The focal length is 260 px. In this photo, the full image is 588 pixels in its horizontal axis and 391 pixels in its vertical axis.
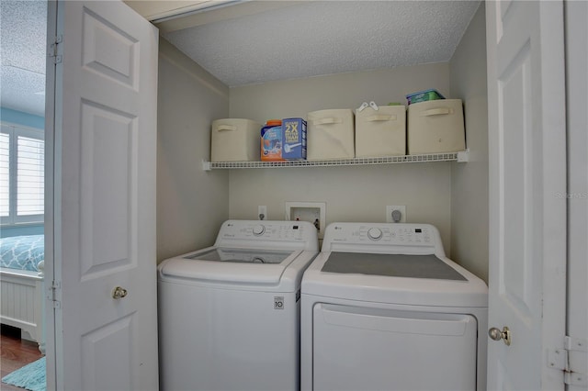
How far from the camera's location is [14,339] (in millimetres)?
2469

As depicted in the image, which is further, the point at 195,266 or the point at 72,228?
the point at 195,266

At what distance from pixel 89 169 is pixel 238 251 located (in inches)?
40.5

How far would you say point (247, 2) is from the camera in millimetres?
1182

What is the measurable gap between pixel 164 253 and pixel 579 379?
1.71 m

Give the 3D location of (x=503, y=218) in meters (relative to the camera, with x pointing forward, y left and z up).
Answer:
(0.78, -0.62, -0.07)

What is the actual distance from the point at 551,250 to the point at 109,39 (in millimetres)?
1584

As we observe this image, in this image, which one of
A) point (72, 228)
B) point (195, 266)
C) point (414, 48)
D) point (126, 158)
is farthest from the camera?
point (414, 48)

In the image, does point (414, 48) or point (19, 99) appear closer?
point (414, 48)

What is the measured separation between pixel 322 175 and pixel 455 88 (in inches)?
41.2

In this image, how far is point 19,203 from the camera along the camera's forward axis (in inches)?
139

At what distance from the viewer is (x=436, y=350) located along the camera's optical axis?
107 cm

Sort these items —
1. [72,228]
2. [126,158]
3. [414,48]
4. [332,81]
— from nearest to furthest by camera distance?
1. [72,228]
2. [126,158]
3. [414,48]
4. [332,81]

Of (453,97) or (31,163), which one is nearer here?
(453,97)

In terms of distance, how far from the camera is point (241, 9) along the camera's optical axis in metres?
1.23

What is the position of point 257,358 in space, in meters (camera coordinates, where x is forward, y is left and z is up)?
(1.26, 0.17, -0.78)

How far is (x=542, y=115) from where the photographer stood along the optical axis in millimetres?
562

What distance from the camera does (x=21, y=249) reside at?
2.48 metres

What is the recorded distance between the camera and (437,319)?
42.2 inches

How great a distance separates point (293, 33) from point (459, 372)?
185cm

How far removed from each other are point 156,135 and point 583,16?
157 cm

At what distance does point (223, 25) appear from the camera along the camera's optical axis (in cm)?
149

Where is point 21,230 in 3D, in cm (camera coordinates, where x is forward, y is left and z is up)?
(360, 372, -48)
